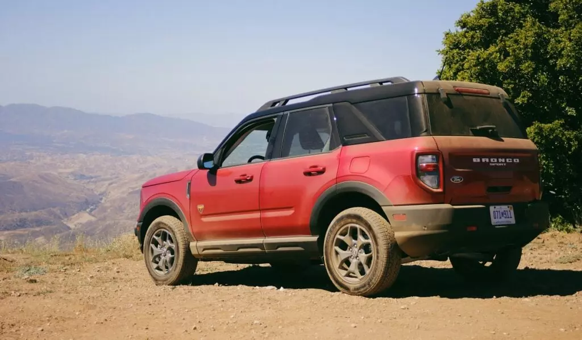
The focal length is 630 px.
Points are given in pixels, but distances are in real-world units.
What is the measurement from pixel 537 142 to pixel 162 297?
32.7 ft

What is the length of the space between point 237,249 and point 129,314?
163 centimetres

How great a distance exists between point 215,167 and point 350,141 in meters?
2.02

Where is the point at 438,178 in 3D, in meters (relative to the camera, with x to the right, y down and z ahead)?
(1.28, 0.07, 5.46)

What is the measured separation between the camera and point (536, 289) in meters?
6.44

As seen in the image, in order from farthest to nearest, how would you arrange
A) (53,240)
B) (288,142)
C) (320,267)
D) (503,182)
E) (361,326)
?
(53,240), (320,267), (288,142), (503,182), (361,326)

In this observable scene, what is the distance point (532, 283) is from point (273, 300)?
2.83 m

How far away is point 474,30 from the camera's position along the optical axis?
16141 mm

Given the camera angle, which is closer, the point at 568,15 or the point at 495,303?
the point at 495,303

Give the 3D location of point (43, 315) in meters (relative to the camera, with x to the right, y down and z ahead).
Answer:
(-2.34, 1.38, 5.95)

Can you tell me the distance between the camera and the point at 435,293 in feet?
20.4

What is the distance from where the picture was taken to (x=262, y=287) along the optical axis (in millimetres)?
7051

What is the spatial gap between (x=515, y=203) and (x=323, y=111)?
6.89ft

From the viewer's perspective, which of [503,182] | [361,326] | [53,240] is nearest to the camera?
[361,326]

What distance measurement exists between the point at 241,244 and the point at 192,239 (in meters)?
0.89

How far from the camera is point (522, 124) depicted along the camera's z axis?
640 cm

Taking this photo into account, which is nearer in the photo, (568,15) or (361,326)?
(361,326)

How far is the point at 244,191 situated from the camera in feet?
23.0

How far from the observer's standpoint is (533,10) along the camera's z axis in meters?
15.9

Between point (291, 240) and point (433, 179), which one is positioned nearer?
point (433, 179)

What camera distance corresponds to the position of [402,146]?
559 centimetres

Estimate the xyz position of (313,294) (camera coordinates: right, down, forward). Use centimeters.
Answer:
(23, 126, 634)

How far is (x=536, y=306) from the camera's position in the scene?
18.1 feet
